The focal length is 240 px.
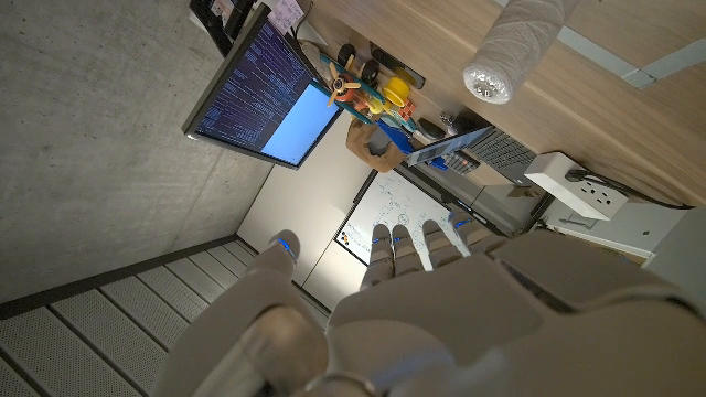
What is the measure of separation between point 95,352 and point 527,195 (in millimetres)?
2869

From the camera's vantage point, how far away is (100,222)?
1.215 m

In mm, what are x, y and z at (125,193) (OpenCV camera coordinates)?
(-1162, -80, 1241)

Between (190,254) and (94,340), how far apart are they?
0.843 meters

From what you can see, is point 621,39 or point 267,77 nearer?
point 621,39

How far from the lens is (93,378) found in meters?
1.023

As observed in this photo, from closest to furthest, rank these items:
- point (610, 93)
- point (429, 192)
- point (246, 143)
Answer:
point (610, 93), point (246, 143), point (429, 192)

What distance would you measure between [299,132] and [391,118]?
39.7 centimetres

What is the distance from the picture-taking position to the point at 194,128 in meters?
0.654

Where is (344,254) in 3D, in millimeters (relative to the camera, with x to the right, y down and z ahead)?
(-89, 380, 2328)

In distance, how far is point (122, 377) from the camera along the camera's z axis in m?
1.081

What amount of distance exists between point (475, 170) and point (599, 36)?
2.790 ft

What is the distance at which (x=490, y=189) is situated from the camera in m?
2.107

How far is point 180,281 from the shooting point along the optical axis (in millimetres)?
1682

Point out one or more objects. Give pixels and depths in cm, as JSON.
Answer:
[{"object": "pale spool", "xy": [510, 52], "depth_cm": 19.5}, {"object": "white power strip", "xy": [581, 188], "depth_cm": 42.3}]

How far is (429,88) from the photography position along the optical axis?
2.128 feet

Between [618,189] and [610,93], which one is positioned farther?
[618,189]

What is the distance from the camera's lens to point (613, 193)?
414mm
